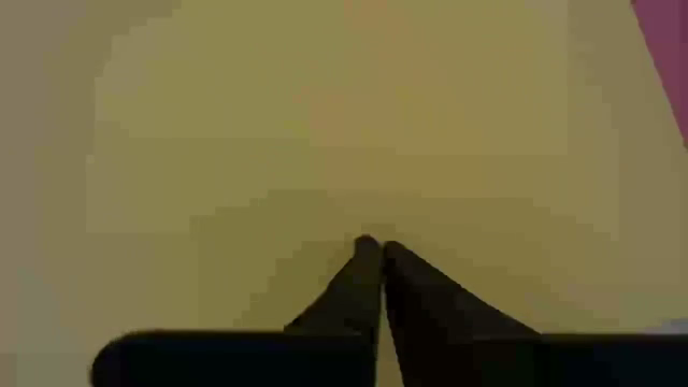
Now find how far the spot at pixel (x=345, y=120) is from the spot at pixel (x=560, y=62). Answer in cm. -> Approx. 7.6 cm
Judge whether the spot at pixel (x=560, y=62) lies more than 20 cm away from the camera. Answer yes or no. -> No
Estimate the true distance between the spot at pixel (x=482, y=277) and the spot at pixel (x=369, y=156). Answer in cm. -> Approx. 5.4 cm
